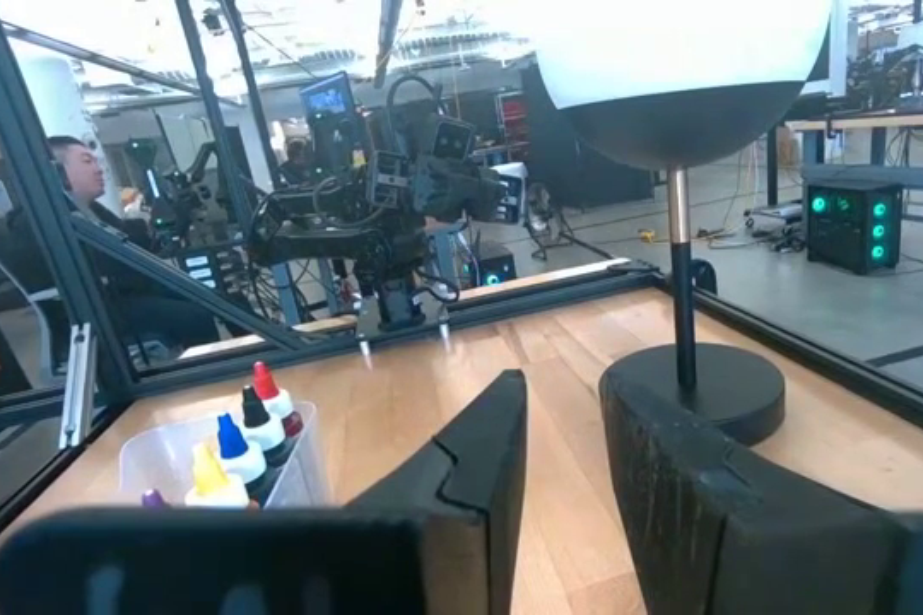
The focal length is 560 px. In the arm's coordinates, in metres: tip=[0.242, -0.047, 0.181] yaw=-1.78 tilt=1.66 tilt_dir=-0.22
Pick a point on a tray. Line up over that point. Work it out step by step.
Tray: pixel (178, 448)
Where the gripper would land: below the picture
Offset right in the picture ≈ -0.287 m
Offset up in the picture ≈ 0.269 m
Picture right, in the arm's axes = (cos(yaw), sin(yaw)) = (cos(-1.78), sin(-1.78)) = (-0.208, -0.978)
Picture up, in the arm's axes = (-sin(yaw), cos(yaw)) = (0.978, -0.208)
Move = offset right × picture right + offset up × picture up = -0.287 × (-0.208, -0.978) + 0.269 × (0.978, -0.208) = (0.323, 0.225) m
Target = tip + move = (0.242, -0.047) + (0.323, 0.225) = (0.565, 0.178) m
Distance to move = √(0.323² + 0.225²) = 0.394 m
Lined up to begin with (within 0.02 m)? 0.394 ≥ 0.02, so no
